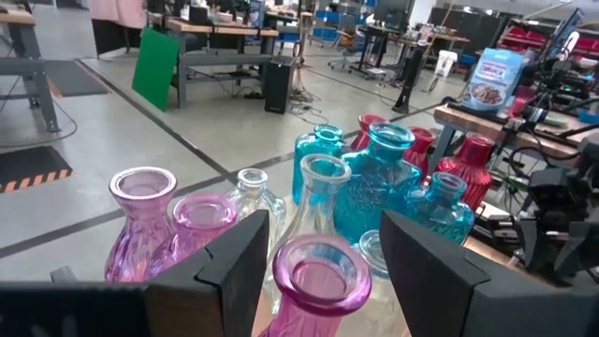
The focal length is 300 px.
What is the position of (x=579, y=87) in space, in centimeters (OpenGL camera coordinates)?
(181.3, 54.4, -195.4)

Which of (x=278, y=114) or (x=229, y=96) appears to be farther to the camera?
(x=229, y=96)

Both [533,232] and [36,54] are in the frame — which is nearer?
[533,232]

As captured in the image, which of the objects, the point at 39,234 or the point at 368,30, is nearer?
the point at 39,234

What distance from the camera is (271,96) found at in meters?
3.489

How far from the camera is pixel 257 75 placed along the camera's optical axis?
149.50 inches

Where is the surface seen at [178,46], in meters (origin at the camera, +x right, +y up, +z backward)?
(-1.182, 1.196, -2.888)

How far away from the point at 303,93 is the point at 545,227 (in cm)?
400.1

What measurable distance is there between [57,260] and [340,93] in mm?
4123

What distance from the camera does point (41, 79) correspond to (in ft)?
7.201

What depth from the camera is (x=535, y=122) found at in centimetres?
134.6

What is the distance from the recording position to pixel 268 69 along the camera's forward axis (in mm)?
3358

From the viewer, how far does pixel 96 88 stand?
126.66 inches

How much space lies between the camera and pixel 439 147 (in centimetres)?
167.3

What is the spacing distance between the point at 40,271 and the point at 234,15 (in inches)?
115.04

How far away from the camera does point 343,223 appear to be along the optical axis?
32.6 centimetres

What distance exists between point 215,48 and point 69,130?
1691 mm

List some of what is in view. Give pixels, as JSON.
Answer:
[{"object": "pink vase", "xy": [314, 280]}]
